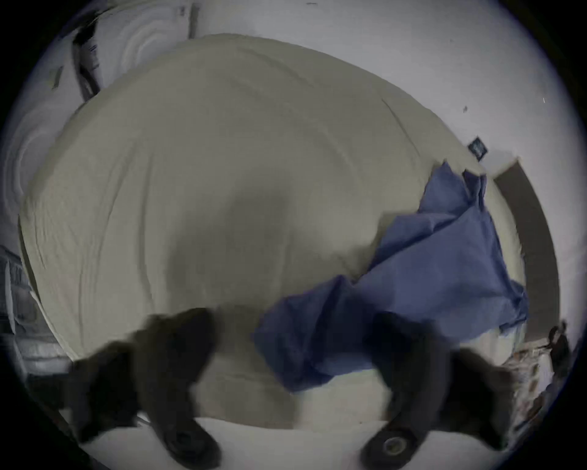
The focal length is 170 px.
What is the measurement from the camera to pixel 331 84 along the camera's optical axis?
0.778 feet

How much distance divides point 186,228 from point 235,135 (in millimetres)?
97

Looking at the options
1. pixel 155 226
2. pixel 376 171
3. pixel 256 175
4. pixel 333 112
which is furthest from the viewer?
pixel 333 112

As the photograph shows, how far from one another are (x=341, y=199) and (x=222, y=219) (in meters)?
0.10

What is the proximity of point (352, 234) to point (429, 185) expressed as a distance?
0.18 meters

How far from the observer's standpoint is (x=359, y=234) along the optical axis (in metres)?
0.14

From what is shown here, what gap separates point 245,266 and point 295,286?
35 millimetres

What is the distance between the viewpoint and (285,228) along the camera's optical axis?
12.2cm

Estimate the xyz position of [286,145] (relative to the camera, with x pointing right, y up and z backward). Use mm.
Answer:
(-7, 85, -148)

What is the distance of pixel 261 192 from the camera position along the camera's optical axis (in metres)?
0.13

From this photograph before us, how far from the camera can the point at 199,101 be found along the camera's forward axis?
0.483ft

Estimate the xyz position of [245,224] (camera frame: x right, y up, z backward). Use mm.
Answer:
(-33, 8, -116)

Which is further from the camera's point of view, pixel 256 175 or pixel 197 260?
pixel 256 175

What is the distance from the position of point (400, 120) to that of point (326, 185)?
0.986 feet

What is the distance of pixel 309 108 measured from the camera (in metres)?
0.18

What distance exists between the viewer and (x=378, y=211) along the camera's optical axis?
0.15 m

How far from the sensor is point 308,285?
11.4 cm

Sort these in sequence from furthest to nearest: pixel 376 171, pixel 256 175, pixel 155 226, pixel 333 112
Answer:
pixel 333 112 → pixel 376 171 → pixel 256 175 → pixel 155 226

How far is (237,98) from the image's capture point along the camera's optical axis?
16.0cm

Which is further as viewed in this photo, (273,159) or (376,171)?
(376,171)

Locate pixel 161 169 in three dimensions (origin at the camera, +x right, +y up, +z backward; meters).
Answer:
(-0.112, 0.056, -0.112)

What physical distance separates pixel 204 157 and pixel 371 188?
0.512 ft

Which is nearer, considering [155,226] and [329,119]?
[155,226]
